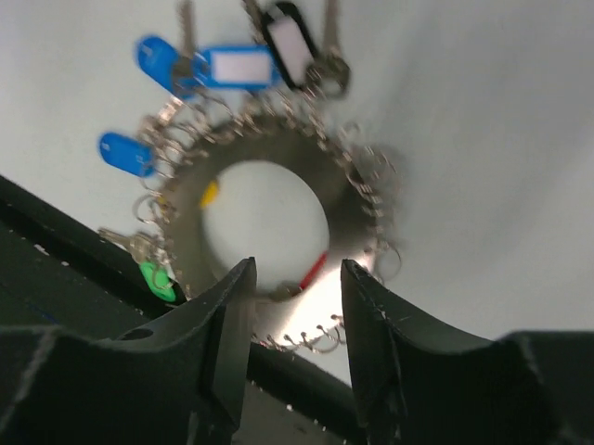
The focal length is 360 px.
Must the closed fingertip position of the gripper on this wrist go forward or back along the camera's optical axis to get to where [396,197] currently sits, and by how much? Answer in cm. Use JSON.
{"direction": "forward", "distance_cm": 4.9}

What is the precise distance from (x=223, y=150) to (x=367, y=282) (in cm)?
14.2

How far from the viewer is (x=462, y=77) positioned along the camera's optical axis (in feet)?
0.570

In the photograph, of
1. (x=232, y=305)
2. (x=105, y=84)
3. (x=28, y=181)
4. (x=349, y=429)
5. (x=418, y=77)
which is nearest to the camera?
(x=232, y=305)

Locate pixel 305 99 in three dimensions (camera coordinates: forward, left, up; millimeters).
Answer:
(199, -3, 69)

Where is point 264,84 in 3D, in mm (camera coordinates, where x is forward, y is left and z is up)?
(201, 20, 78)

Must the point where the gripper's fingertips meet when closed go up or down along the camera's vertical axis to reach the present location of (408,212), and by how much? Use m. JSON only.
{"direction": "up", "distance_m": 0.023}

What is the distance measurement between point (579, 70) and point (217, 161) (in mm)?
189

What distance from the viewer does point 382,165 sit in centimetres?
19.6

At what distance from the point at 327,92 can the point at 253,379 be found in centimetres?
20.5

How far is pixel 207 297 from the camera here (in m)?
0.101

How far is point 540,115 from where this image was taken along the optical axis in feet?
0.551

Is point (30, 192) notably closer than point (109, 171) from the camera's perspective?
No

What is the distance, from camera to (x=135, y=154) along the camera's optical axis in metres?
0.240

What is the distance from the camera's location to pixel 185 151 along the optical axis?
0.753 feet

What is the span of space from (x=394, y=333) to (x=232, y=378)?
5.1 cm

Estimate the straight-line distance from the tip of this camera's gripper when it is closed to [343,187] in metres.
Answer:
0.067

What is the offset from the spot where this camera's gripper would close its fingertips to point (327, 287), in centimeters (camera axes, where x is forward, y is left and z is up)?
(6.9, -1.7, -2.1)

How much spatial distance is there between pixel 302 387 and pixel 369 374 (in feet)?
0.623

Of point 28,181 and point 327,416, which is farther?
point 28,181

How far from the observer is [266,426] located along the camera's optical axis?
27.2 cm

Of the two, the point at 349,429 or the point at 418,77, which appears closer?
the point at 418,77

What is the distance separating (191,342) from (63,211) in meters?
0.272

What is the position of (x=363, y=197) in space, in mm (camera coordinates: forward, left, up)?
(197, -34, 15)

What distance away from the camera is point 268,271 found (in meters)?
0.237

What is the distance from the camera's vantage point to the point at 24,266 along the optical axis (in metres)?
0.307

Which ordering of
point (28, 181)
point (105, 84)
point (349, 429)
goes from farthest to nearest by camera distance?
point (28, 181) > point (349, 429) > point (105, 84)
